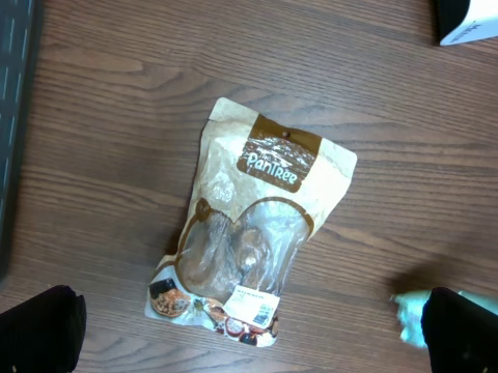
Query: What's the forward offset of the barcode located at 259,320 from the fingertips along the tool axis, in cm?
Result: The barcode located at 259,320 lies ahead of the gripper tips, along the gripper axis, by 17.0 centimetres.
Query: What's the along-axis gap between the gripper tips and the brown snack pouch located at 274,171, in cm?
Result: Only counting the approach direction, the brown snack pouch located at 274,171 is forward of the fingertip plane by 23.5 centimetres.
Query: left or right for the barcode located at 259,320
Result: Relative to the end effector, the barcode located at 259,320 falls on the right.
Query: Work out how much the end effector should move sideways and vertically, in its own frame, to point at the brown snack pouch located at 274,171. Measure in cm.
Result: To center the brown snack pouch located at 274,171 on the tool axis, the gripper moves 3.2 centimetres to the right and 6.0 centimetres down.
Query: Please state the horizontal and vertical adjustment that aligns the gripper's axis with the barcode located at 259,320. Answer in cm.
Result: In gripper coordinates, pointing the fingers straight at the barcode located at 259,320 calls for a shift of 1.8 centimetres to the right and 19.3 centimetres down.
